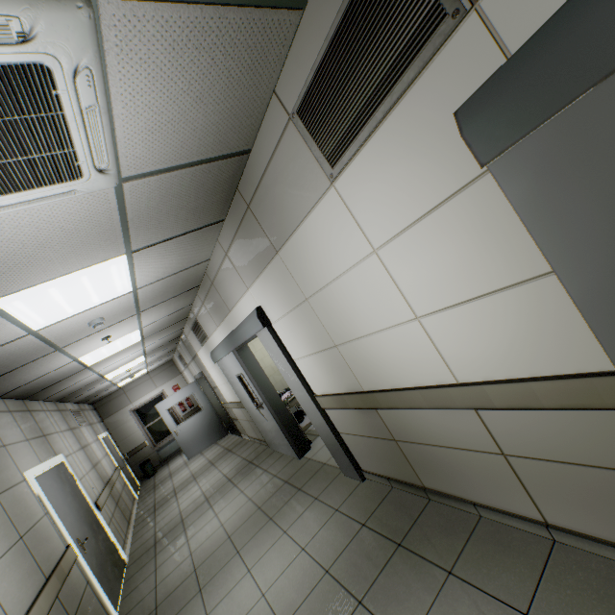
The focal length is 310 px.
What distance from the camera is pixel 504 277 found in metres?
1.42

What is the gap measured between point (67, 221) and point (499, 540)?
3.53 meters

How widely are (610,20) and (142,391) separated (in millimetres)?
13821

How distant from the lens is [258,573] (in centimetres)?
317

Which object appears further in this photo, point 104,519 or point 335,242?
point 104,519

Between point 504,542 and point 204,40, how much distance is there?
3.37m

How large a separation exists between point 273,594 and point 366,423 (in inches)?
68.3

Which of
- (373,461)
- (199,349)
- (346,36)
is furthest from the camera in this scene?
(199,349)

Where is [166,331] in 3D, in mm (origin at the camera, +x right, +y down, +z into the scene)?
(-3078, 515, 6723)

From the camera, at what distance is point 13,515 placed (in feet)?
10.3

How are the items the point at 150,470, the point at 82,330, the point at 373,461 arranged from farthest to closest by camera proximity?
the point at 150,470, the point at 82,330, the point at 373,461

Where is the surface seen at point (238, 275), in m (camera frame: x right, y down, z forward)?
(-0.82, -0.39, 3.68)

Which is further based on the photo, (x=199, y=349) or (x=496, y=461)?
(x=199, y=349)

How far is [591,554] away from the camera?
173cm

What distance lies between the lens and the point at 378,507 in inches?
120

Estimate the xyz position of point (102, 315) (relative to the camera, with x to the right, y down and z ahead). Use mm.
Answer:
(-2482, 99, 3721)

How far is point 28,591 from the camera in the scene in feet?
8.94

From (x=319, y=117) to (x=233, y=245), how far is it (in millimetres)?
1897

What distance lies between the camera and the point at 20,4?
0.93 m

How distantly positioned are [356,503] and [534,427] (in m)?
2.28

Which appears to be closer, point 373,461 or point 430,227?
point 430,227

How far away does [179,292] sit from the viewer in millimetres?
4660

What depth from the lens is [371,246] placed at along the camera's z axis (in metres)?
1.94
